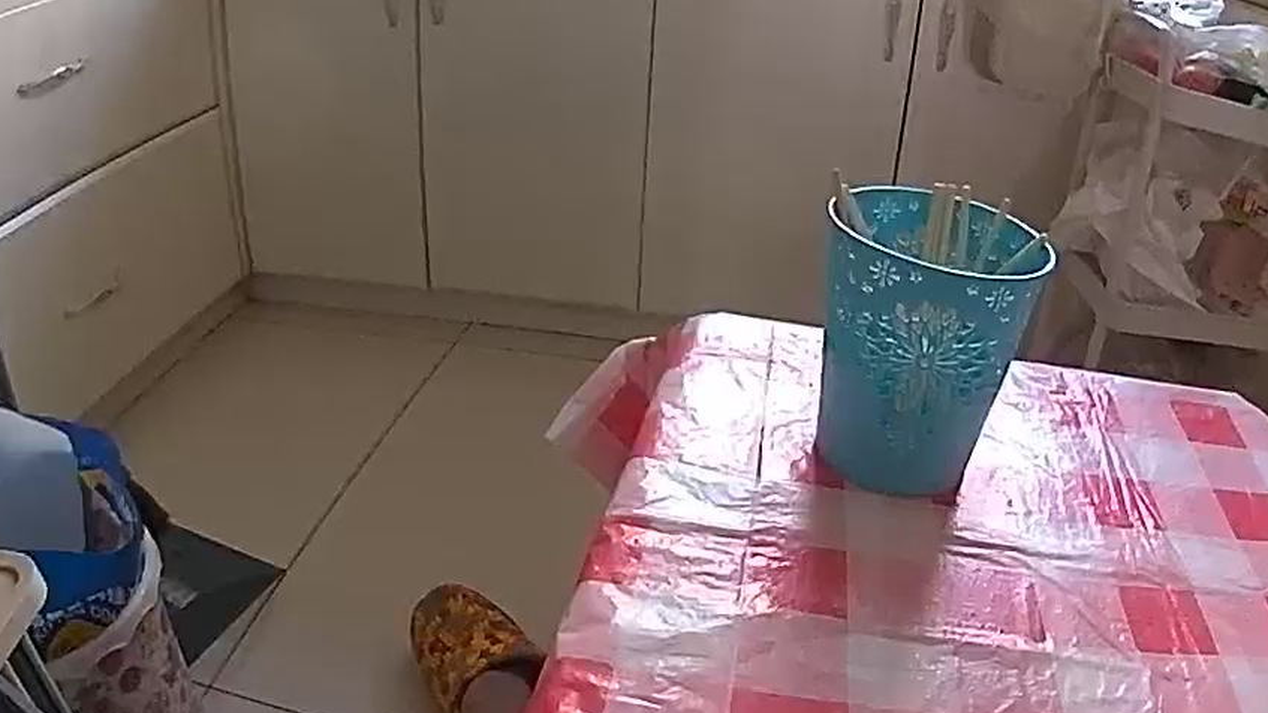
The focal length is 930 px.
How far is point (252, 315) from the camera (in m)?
1.532
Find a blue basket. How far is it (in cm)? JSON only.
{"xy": [916, 337], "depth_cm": 49.1}
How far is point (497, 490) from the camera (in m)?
1.212
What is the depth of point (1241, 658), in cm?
45.7
